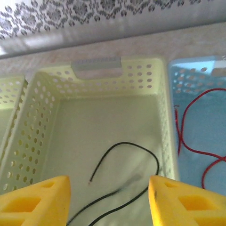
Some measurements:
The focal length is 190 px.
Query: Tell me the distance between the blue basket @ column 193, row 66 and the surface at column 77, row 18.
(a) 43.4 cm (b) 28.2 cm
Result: (b) 28.2 cm
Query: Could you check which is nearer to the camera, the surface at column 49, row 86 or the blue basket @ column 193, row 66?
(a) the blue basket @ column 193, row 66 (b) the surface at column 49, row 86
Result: (a) the blue basket @ column 193, row 66
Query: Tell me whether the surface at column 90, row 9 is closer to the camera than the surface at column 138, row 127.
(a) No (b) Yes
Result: (a) No
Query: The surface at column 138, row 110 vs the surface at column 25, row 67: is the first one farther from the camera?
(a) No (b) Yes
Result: (a) No
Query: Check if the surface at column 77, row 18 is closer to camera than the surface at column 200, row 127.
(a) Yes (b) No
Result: (b) No
